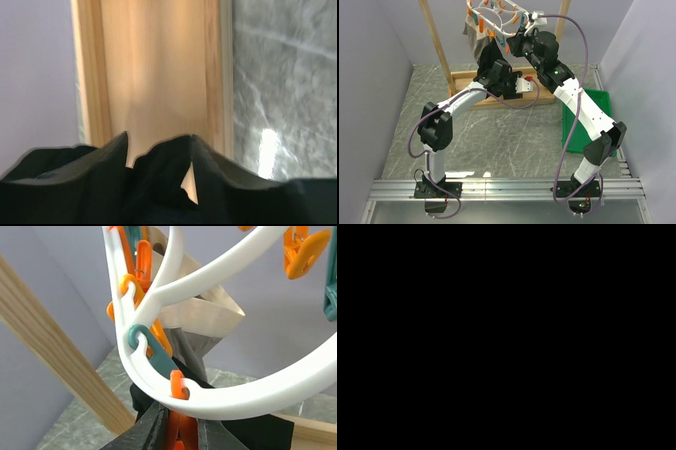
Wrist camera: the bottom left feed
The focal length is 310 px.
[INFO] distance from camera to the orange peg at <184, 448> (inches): 5.3
